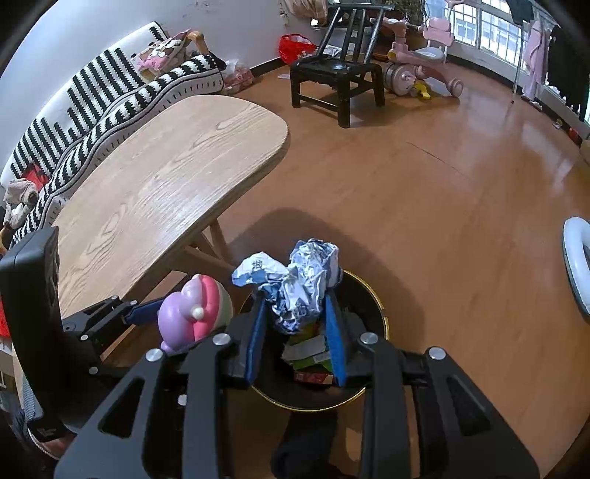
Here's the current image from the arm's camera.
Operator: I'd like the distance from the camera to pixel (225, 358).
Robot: 2.8 inches.
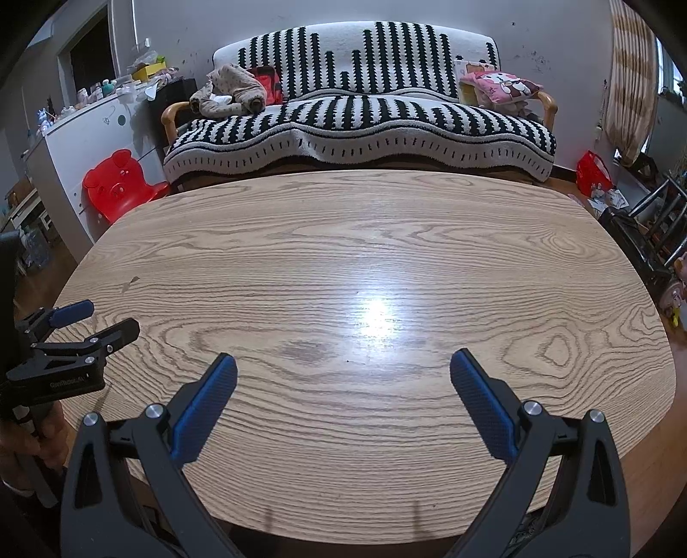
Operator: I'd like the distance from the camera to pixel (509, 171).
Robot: 31.5 inches.
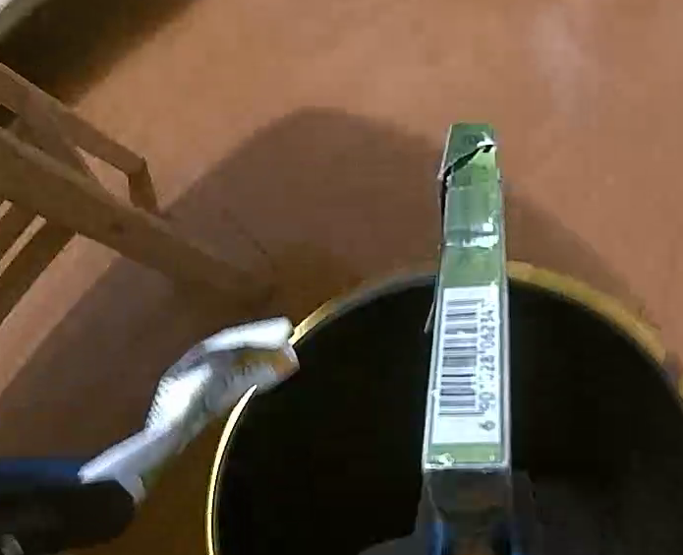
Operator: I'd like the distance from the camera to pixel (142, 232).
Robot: 21.4 inches.
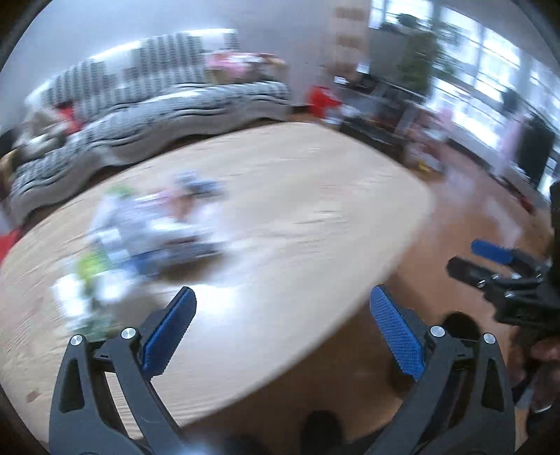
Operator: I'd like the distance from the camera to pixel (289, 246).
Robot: 11.7 inches.
